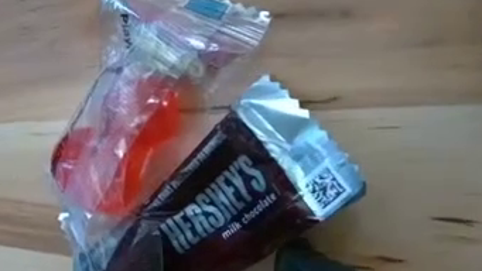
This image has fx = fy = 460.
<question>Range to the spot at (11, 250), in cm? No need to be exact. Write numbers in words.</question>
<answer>twelve centimetres</answer>
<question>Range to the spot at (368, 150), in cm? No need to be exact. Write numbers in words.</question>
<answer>eight centimetres</answer>
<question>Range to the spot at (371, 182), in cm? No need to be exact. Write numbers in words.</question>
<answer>eight centimetres</answer>
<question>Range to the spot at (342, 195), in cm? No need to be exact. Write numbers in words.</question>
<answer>eight centimetres</answer>
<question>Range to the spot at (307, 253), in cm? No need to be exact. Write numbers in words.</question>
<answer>nine centimetres</answer>
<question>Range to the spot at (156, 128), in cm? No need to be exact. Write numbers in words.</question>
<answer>nine centimetres</answer>
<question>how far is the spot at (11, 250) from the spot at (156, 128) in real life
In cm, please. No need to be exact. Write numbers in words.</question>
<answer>six centimetres</answer>
